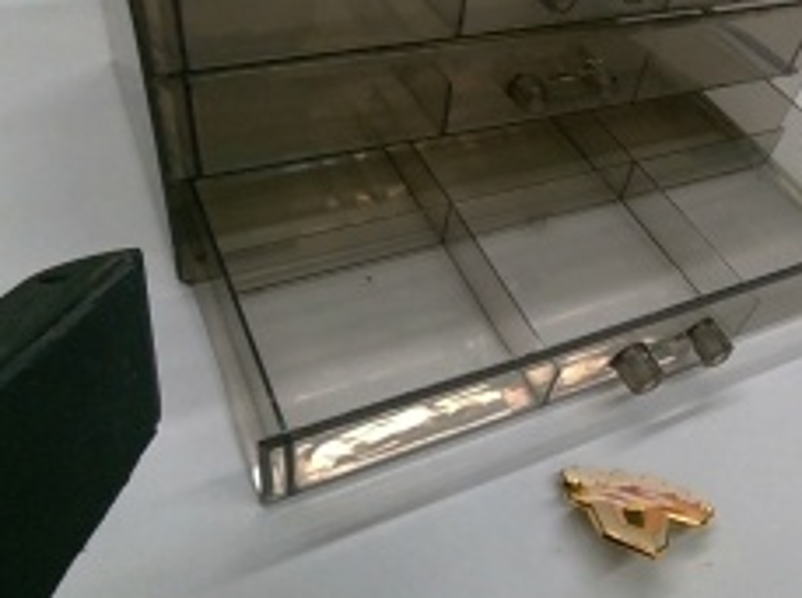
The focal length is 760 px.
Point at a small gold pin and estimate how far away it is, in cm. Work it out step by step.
Position in the image: (632, 505)
Edges: (562, 473), (672, 527)
Span in pixels = √((672 − 562)² + (527 − 473)²) = 123 px
Actual span ≈ 2.9 cm
Distance from the camera = focal length × actual span ÷ span in pixels = 760 × 2.9 ÷ 123 = 17.9 cm
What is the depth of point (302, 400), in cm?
20.3
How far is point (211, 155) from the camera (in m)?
0.198
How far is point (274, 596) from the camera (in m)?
0.168
